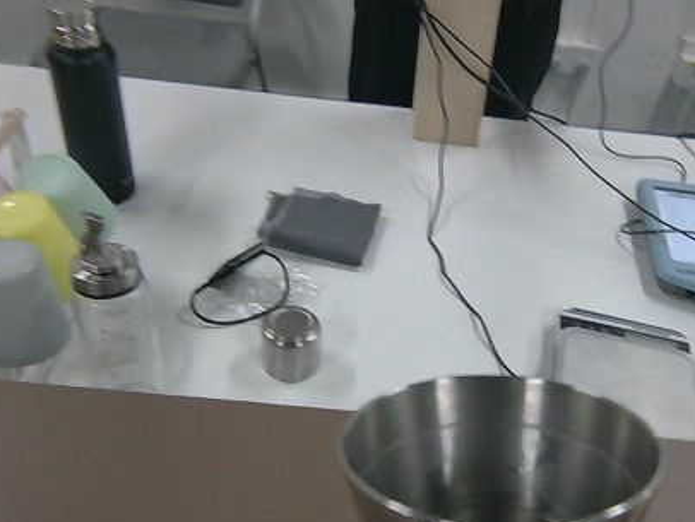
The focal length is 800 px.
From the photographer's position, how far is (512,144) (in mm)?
1157

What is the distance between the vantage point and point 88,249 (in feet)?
2.047

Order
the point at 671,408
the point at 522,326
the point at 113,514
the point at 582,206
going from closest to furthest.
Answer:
the point at 113,514 → the point at 671,408 → the point at 522,326 → the point at 582,206

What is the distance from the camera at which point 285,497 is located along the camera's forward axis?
0.550 m

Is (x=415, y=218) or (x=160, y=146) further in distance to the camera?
(x=160, y=146)

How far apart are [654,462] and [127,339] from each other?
1.703ft

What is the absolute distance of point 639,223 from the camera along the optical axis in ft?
3.329

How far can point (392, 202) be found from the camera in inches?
40.19

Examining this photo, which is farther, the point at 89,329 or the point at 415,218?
the point at 415,218

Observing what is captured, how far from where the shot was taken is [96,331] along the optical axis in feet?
2.131

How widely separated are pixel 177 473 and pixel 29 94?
2.543ft

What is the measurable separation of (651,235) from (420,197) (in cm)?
29.5

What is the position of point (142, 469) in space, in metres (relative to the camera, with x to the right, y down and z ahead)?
(-0.141, 0.145, 0.563)

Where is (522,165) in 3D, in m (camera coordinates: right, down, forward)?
(0.248, -0.136, 1.112)

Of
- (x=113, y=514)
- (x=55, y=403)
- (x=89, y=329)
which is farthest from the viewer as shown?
(x=89, y=329)

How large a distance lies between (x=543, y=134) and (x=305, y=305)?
52.8 centimetres

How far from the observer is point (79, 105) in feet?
2.897

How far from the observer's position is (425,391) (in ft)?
0.798

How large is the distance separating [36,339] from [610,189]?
75.9 centimetres

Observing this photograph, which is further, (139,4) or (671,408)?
(139,4)

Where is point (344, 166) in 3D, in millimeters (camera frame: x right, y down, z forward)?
(-3, -126, 1078)

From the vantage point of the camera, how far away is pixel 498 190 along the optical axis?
41.65 inches

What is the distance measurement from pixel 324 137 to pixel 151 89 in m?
0.274
